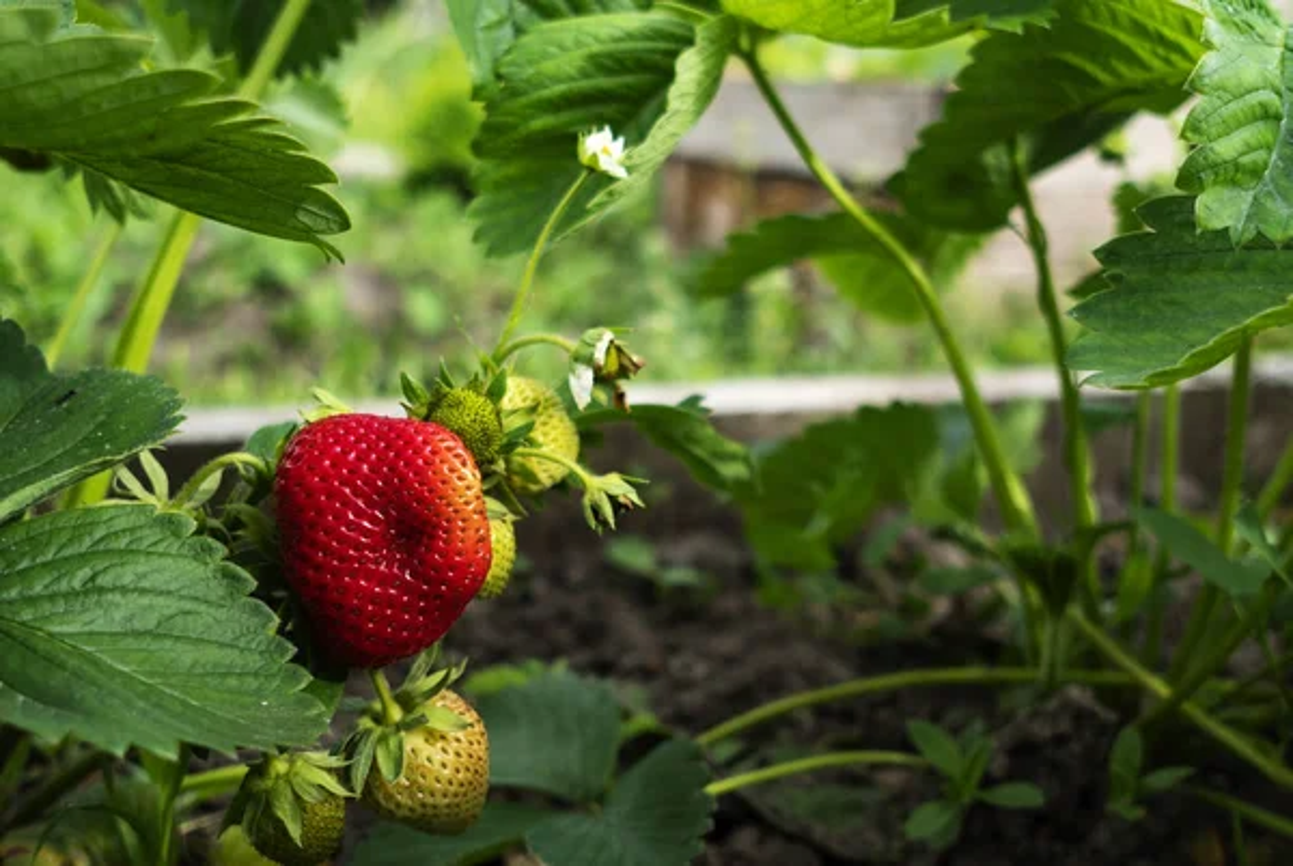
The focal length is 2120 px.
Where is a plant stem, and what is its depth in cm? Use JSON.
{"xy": [932, 309], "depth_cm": 44.3}
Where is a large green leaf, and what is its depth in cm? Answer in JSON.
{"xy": [841, 259], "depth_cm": 52.5}
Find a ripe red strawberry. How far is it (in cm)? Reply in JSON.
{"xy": [380, 533], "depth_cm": 33.8}
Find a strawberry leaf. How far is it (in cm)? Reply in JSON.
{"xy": [552, 735], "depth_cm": 43.6}
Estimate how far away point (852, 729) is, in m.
0.492
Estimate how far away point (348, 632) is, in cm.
33.8
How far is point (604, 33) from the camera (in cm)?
39.5
